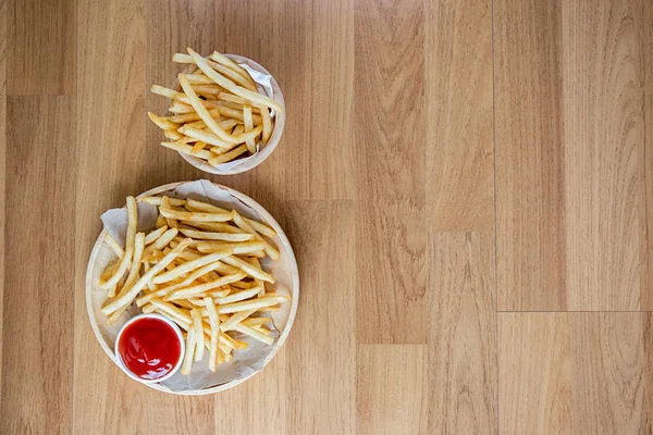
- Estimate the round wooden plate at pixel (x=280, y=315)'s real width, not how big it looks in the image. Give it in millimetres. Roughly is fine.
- Something like 206 mm.
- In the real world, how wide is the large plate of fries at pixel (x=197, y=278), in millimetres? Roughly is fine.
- Around 202 mm, I'd say.
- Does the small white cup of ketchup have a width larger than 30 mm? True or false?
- true
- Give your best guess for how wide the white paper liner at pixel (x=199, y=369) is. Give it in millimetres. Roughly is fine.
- The white paper liner at pixel (x=199, y=369): about 208 mm.
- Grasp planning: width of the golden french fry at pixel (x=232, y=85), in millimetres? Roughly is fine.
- About 8 mm.
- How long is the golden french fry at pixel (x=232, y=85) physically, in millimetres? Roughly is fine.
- I'd put the golden french fry at pixel (x=232, y=85) at 104 mm.
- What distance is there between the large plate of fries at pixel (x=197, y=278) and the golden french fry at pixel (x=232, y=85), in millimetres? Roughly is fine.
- The distance is about 183 mm.
